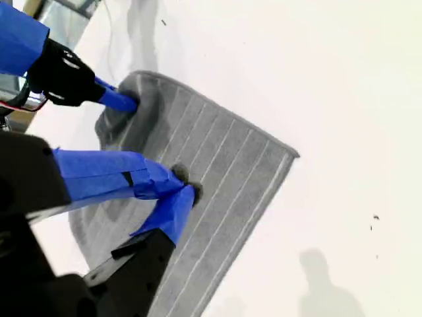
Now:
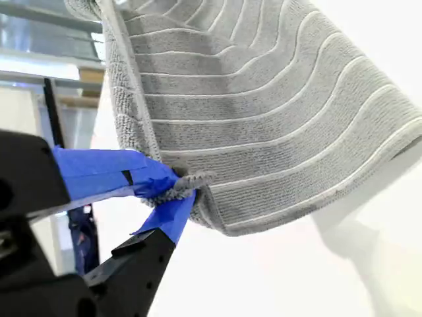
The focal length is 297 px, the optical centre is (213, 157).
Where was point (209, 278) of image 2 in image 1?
out of view
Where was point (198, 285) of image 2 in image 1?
out of view
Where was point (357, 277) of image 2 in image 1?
out of view
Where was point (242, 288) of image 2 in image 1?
out of view
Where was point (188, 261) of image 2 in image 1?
out of view
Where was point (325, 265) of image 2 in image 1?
out of view
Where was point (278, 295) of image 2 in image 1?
out of view
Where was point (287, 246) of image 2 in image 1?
out of view
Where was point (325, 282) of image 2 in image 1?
out of view
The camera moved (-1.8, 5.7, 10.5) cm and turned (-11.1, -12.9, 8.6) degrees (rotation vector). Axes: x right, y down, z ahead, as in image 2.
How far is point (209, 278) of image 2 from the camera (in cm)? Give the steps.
Same point in image 1: out of view, so can't triangulate
Depth by eye ≈ 33.3 cm
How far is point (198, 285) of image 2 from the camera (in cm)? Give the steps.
Same point in image 1: out of view, so can't triangulate
Depth by eye ≈ 35.0 cm
